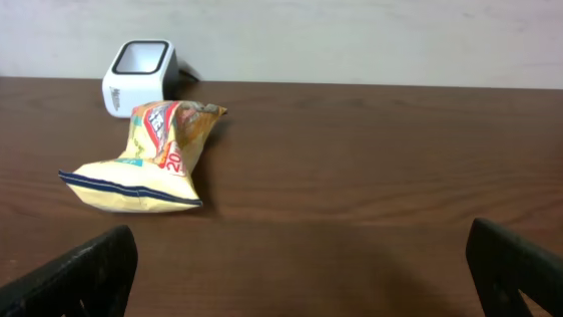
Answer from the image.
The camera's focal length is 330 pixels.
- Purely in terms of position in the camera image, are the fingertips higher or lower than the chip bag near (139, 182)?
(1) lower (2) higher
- 1
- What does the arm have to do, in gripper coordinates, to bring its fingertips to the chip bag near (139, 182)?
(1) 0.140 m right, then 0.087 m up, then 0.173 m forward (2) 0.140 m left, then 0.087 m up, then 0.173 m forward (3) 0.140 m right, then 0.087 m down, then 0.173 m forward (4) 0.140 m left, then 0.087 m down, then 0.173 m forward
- 4
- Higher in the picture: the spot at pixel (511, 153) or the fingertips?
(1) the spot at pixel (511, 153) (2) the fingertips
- 1
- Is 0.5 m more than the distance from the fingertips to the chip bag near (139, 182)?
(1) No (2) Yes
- 2
